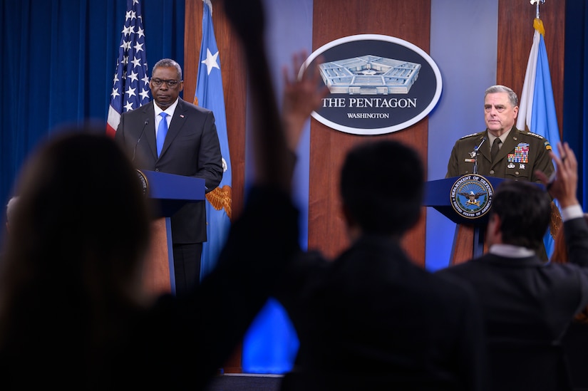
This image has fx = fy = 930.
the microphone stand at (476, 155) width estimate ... 0.02 metres
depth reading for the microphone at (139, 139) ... 4.77 metres
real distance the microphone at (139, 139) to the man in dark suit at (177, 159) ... 0.22 metres
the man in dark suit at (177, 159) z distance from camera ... 4.86 metres
